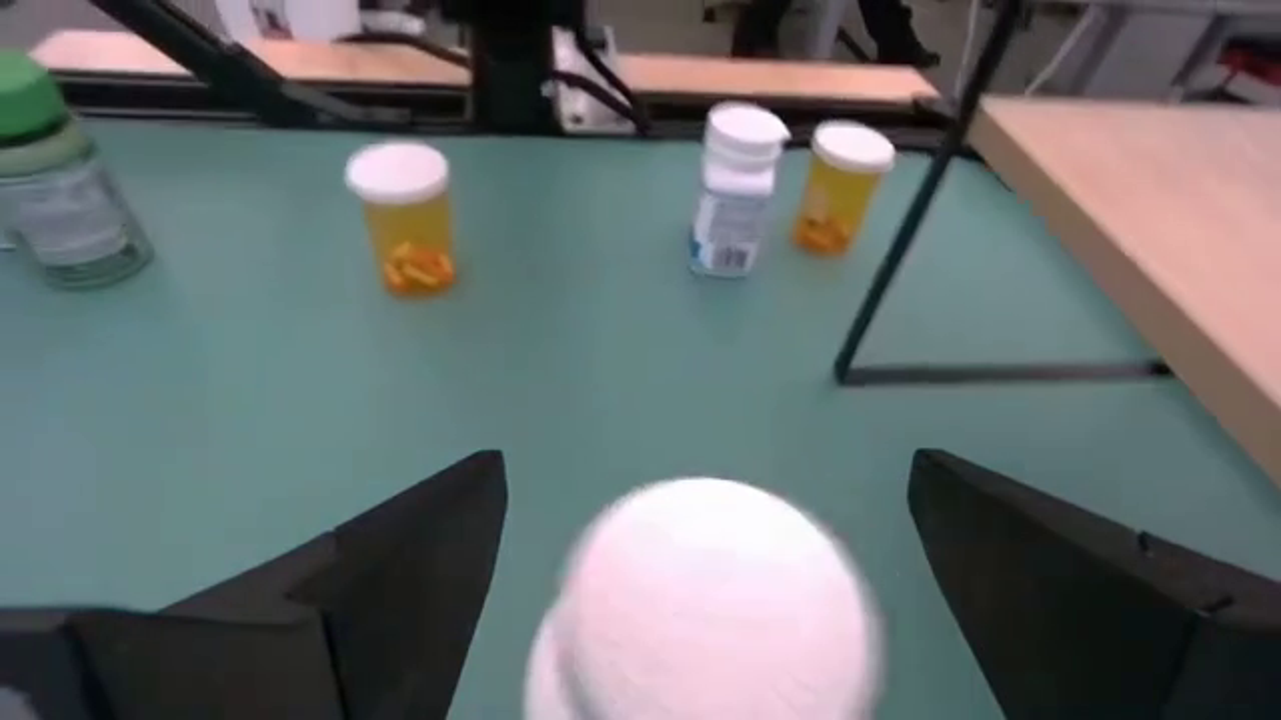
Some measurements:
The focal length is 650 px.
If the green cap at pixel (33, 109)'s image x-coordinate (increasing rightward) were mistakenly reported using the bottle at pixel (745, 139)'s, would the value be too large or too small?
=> too large
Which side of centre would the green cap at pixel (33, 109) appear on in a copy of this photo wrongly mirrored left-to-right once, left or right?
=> right
